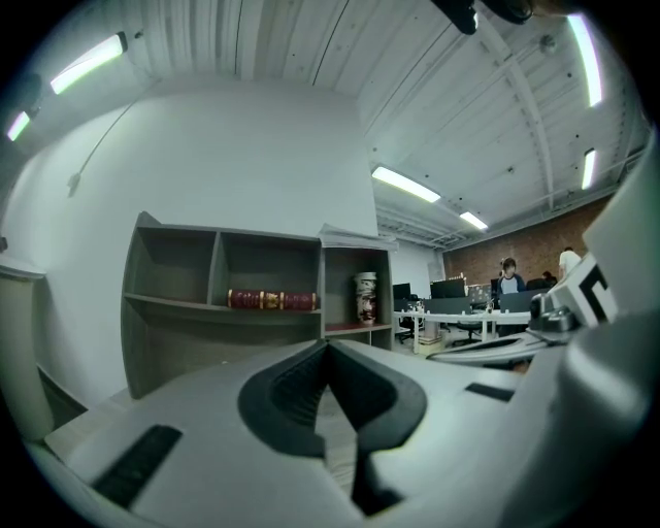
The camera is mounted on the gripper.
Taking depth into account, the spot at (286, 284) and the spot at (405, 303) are 111.2 in apart.
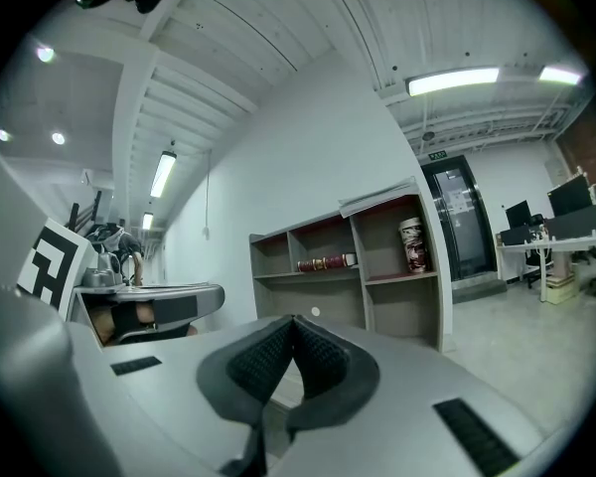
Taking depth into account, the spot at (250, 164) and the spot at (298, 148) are 19.6 in apart.
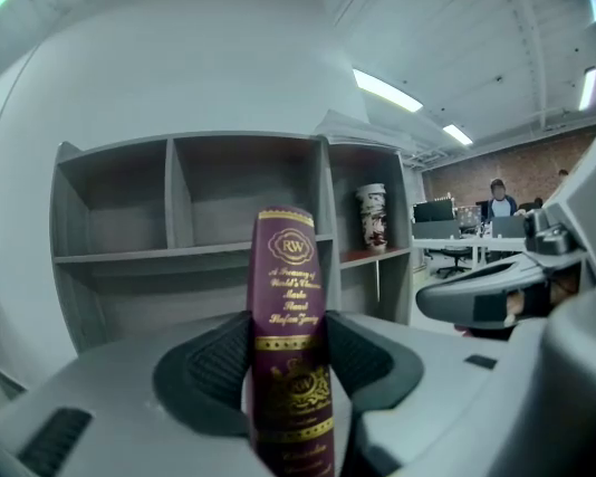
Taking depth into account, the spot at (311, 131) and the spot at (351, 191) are 9.0 in apart.
